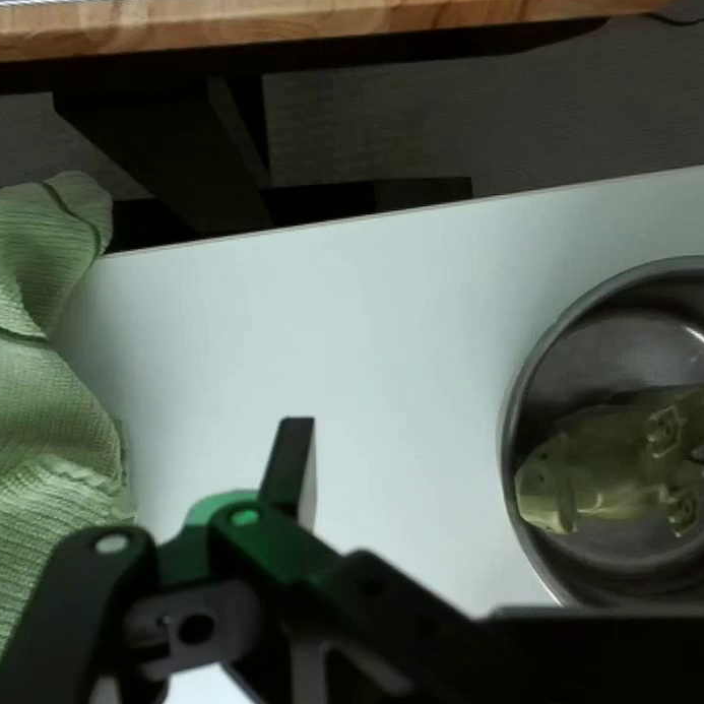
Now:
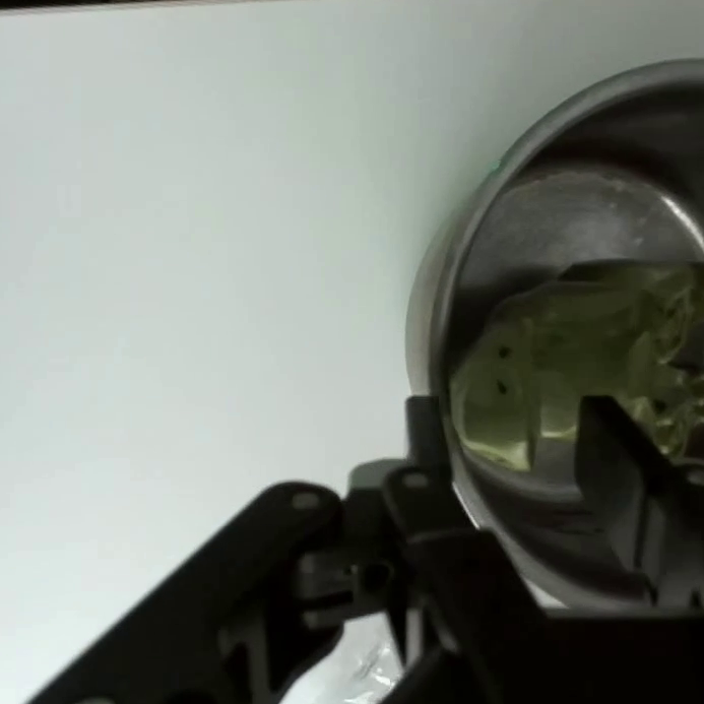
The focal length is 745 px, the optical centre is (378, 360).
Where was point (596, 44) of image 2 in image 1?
[637, 222]
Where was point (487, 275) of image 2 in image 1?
[561, 395]
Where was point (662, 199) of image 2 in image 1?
[696, 335]
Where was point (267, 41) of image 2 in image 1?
[396, 241]
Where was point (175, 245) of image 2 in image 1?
[335, 382]
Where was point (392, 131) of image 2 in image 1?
[485, 296]
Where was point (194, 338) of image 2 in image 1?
[348, 447]
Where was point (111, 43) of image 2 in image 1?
[294, 251]
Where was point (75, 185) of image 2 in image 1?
[270, 345]
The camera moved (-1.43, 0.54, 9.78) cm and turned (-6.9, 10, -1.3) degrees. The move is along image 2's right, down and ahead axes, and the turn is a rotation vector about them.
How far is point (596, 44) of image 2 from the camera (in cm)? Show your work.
In image 1: (637, 222)
Lens distortion: small
Corrected for the turn = (637, 222) rotated by (6.9, -10, 1.3) degrees = (507, 139)
Shift in y = 139 − 44 = 95 px
Pixels from centre = 139 − 360 = -221 px
Depth = (focal length × move down − pixels from centre × move ahead) / shift = (745 × 0.54 − (-221) × 9.78) / 95 = (402.3 − (-2161.38)) / 95 = 2563.68 / 95 = 27.0 cm
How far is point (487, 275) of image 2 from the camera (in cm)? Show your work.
In image 1: (561, 395)
Lens distortion: small
Corrected for the turn = (561, 395) rotated by (6.9, -10, 1.3) degrees = (428, 308)
Shift in x = 428 − 487 = -59 px
Pixels from centre = 428 − 378 = 50 px
Depth = (focal length × move right − pixels from centre × move ahead) / shift = (745 × (-1.43) − 50 × 9.78) / (-59) = (-1065.35 − 489) / (-59) = -1554.35 / (-59) = 26.3 cm
